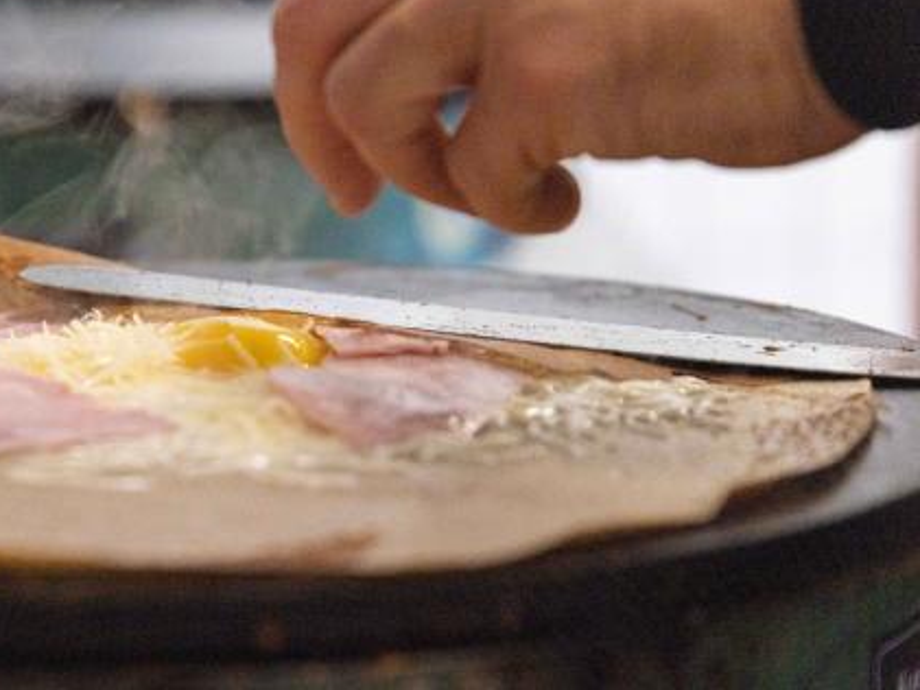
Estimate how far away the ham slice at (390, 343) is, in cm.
187.7
